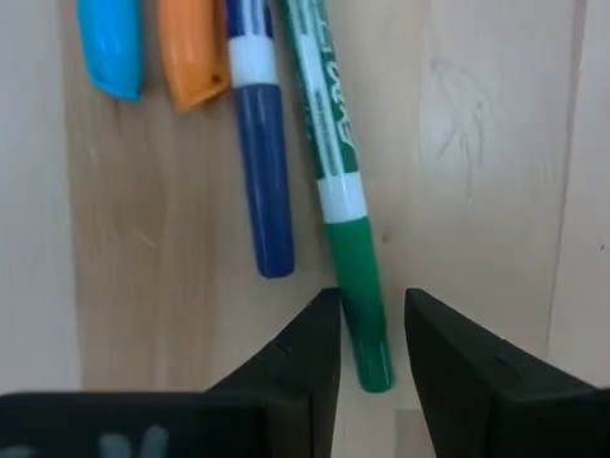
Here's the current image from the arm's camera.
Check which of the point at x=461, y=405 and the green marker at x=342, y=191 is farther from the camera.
the green marker at x=342, y=191
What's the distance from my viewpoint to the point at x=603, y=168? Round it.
4 inches
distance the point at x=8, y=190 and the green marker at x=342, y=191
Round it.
3 inches
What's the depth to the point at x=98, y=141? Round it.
4 inches
